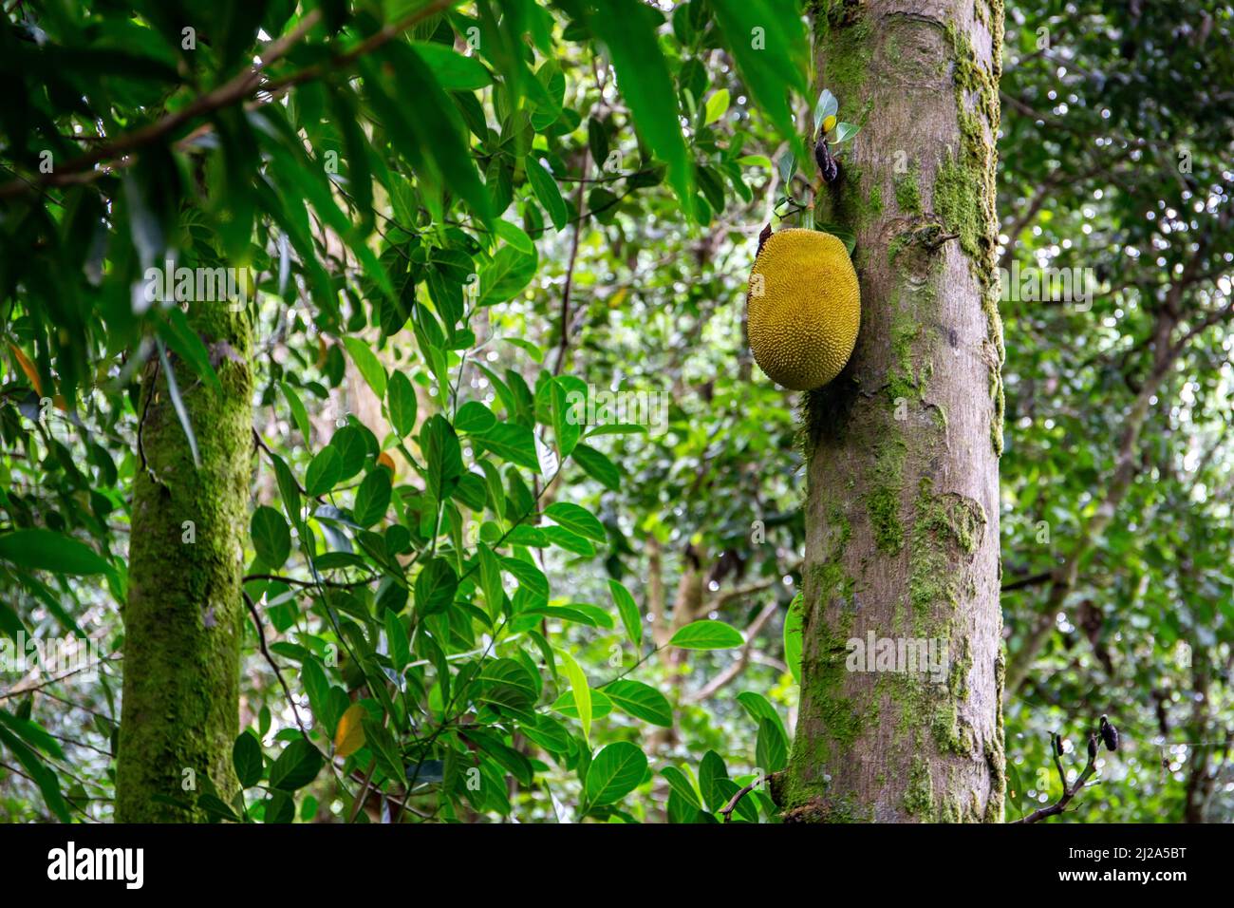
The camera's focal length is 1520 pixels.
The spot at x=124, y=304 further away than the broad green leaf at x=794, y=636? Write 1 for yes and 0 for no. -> 0
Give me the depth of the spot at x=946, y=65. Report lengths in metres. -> Approx. 2.60 meters
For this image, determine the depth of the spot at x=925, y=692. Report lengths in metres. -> Approx. 2.33 meters
